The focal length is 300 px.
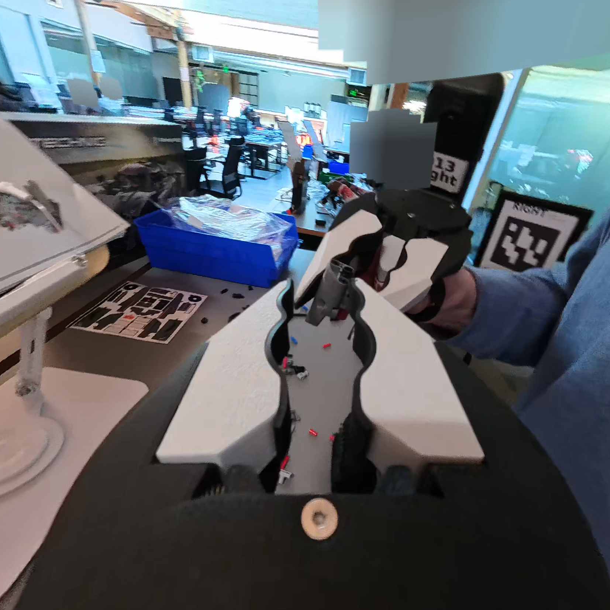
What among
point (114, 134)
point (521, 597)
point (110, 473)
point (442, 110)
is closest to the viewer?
point (521, 597)

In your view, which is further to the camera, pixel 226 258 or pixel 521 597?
pixel 226 258

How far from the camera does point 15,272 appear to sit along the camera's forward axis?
0.251m

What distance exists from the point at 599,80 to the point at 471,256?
1885 millimetres

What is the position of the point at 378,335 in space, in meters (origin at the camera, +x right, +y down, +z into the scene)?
(0.024, 0.010, 0.094)

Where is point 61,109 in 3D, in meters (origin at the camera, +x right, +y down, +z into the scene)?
(-3.464, -2.792, 4.573)

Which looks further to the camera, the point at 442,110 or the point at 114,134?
the point at 114,134

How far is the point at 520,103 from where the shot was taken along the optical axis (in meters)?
3.273

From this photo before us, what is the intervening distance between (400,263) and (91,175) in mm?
594

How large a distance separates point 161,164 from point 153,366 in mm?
477

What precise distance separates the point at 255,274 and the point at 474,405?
0.576 metres

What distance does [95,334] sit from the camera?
47.1 cm

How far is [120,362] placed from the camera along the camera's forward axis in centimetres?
42.6

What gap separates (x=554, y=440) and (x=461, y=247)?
0.580ft

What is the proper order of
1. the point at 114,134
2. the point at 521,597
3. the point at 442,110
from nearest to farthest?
1. the point at 521,597
2. the point at 442,110
3. the point at 114,134

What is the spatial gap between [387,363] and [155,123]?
2.485 feet

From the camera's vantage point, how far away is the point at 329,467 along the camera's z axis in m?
0.322

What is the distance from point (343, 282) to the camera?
6.26 inches

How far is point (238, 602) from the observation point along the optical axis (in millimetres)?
40

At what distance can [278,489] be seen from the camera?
0.982ft

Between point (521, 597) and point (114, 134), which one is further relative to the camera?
point (114, 134)

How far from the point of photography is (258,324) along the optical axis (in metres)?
0.102

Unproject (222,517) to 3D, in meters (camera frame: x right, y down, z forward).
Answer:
(-0.013, 0.035, 0.049)
